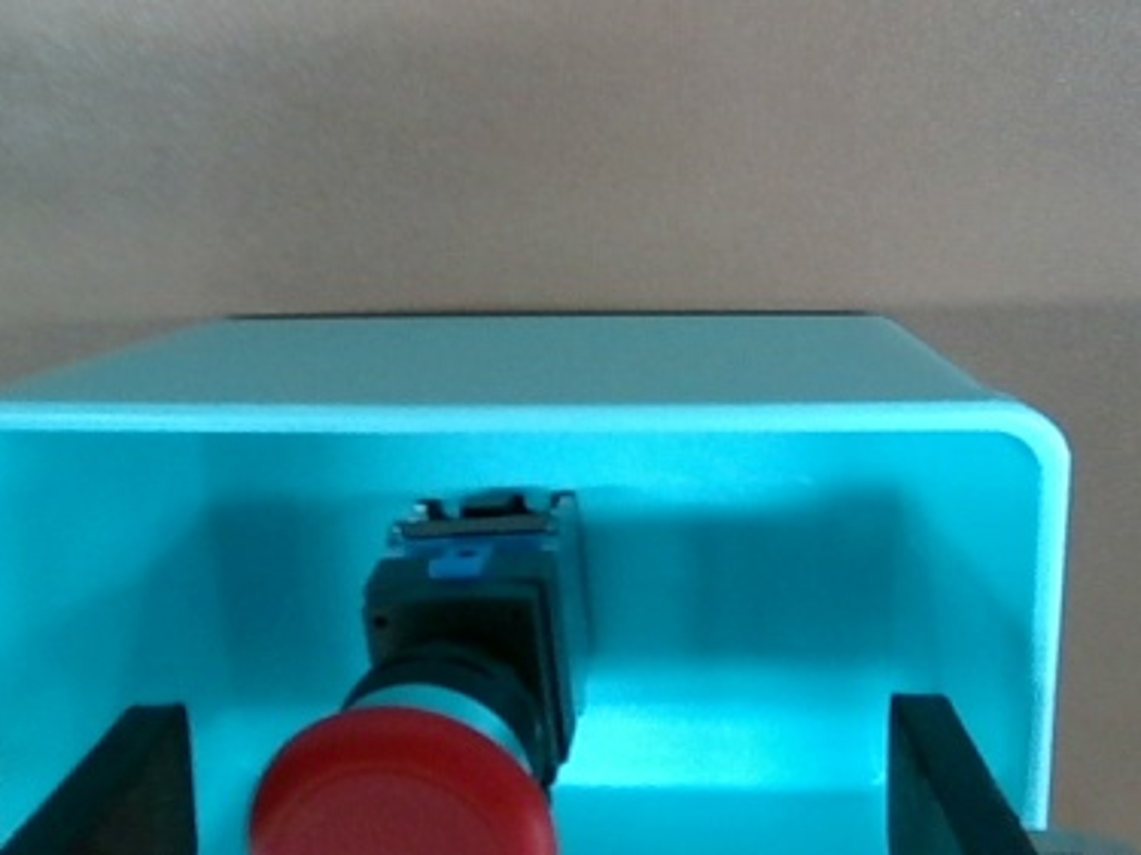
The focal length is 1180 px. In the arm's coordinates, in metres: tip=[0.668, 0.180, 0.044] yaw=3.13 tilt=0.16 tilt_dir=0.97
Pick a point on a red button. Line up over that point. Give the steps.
Red button: at (409, 844)
Spot straight below the gripper: (547, 726)
Error right in the image ≈ -0.013 m
Error up in the image ≈ 0.001 m
Image right, in the arm's axes = (cos(yaw), sin(yaw)) = (cos(3.13), sin(3.13)) = (-1.000, 0.012)
Image up, in the arm's axes = (-sin(yaw), cos(yaw)) = (-0.012, -1.000)
Move = error right · image right + error up · image up = -0.013 · (-1.000, 0.012) + 0.001 · (-0.012, -1.000) = (0.013, -0.001) m
Target = tip + move = (0.668, 0.180) + (0.013, -0.001) = (0.681, 0.179) m
Distance to move = √(0.013² + (-0.001)²) = 0.013 m
Lined up to begin with (within 0.02 m)? 0.013 < 0.02, so yes
